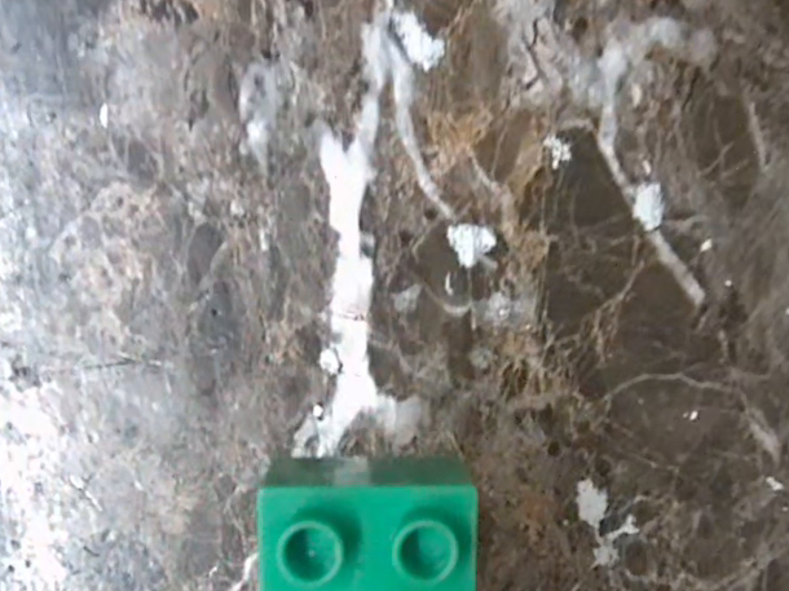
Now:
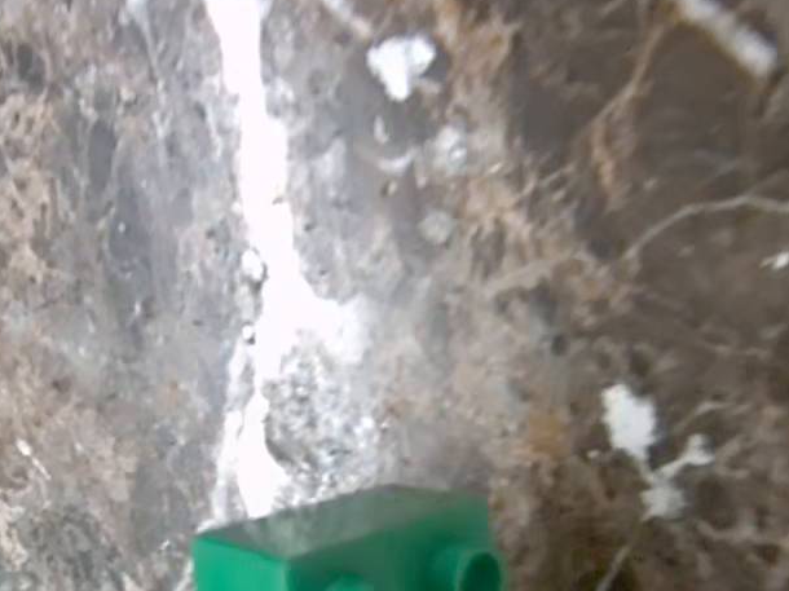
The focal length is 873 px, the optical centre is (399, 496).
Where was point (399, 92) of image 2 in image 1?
[466, 261]
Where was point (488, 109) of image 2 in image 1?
[528, 287]
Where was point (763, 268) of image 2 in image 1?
[682, 418]
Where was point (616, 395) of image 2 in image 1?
[585, 485]
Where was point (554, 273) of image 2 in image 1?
[556, 402]
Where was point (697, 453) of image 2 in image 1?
[630, 526]
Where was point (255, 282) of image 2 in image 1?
[330, 374]
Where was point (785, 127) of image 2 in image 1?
[706, 337]
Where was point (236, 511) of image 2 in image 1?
hidden
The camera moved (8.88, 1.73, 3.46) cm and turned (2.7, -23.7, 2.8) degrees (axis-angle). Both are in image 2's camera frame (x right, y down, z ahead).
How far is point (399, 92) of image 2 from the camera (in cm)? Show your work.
In image 1: (466, 261)
Lens distortion: small, but non-square pixels can throw off triangulation
Depth ≈ 13.7 cm
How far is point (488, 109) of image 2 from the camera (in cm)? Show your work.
In image 1: (528, 287)
Lens distortion: small, but non-square pixels can throw off triangulation
Depth ≈ 13.4 cm
